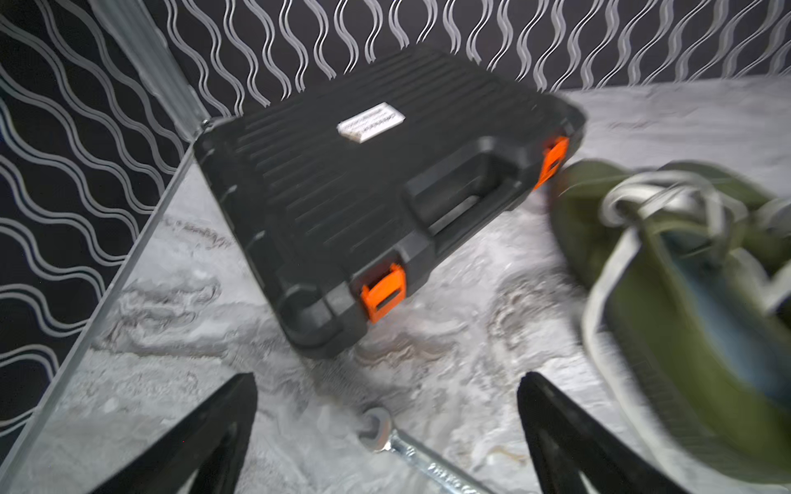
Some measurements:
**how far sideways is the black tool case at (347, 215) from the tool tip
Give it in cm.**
left: 3.4

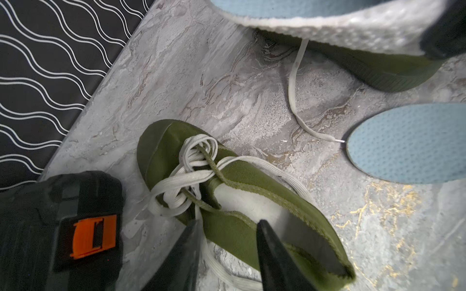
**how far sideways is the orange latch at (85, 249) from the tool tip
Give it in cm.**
left: 15.7

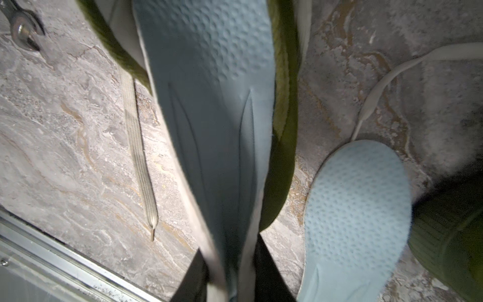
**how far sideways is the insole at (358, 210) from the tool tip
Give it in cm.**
right: 10.8

